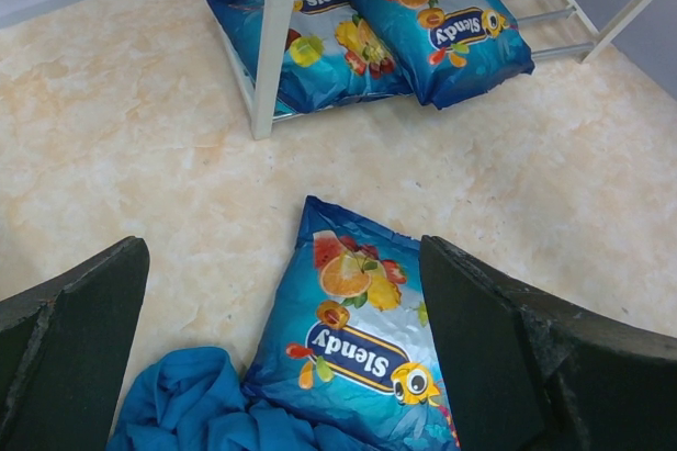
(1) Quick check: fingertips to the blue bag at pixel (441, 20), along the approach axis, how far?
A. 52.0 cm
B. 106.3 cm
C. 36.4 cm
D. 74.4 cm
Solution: C. 36.4 cm
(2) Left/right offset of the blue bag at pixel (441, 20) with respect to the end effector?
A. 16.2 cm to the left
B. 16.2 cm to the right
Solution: B. 16.2 cm to the right
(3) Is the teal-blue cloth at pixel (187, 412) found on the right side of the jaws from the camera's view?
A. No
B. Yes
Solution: A. No
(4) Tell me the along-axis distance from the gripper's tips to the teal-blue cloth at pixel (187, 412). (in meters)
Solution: 0.020 m
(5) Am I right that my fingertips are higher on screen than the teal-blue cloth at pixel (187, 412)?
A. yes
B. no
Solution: A. yes
